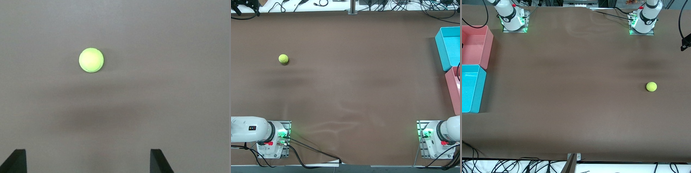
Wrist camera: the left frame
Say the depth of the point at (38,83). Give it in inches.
23.5 in.
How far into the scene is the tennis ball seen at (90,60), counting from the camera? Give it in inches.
21.1 in.
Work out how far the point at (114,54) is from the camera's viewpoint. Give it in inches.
23.2 in.
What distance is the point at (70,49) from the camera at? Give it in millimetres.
578 mm.
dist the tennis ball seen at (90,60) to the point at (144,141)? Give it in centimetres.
30.4 cm.
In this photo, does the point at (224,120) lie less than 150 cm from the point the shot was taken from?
Yes.
